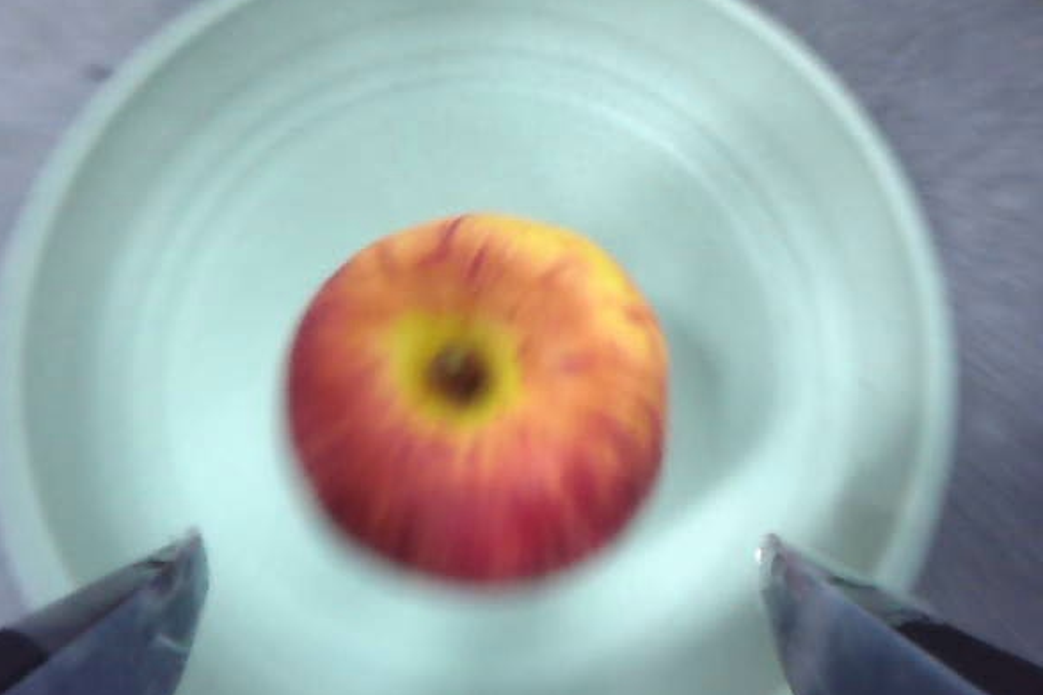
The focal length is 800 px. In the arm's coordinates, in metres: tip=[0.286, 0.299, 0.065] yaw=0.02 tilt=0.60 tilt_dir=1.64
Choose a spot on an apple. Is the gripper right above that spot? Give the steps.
Apple: at (477, 379)
Spot straight below the gripper: (487, 557)
Gap right in the picture ≈ -0.001 m
Gap up in the picture ≈ 0.025 m
Picture right, in the arm's axes = (cos(yaw), sin(yaw)) = (cos(0.02), sin(0.02)) = (1.000, 0.020)
Picture up, in the arm's axes = (-sin(yaw), cos(yaw)) = (-0.020, 1.000)
Move = gap right × picture right + gap up × picture up = -0.001 × (1.000, 0.020) + 0.025 × (-0.020, 1.000) = (-0.002, 0.025) m
Target = tip + move = (0.286, 0.299) + (-0.002, 0.025) = (0.284, 0.324) m
Distance to move = √((-0.002)² + 0.025²) = 0.025 m
Lined up (within 0.02 m)? 0.025 ≥ 0.02, so no
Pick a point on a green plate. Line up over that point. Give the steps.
Green plate: at (306, 119)
Spot straight below the gripper: (487, 557)
Gap right in the picture ≈ -0.049 m
Gap up in the picture ≈ 0.112 m
Picture right, in the arm's axes = (cos(yaw), sin(yaw)) = (cos(0.02), sin(0.02)) = (1.000, 0.020)
Picture up, in the arm's axes = (-sin(yaw), cos(yaw)) = (-0.020, 1.000)
Move = gap right × picture right + gap up × picture up = -0.049 × (1.000, 0.020) + 0.112 × (-0.020, 1.000) = (-0.051, 0.111) m
Target = tip + move = (0.286, 0.299) + (-0.051, 0.111) = (0.235, 0.410) m
Distance to move = √((-0.051)² + 0.111²) = 0.122 m
Lined up before moving (within 0.02 m)? 0.122 ≥ 0.02, so no
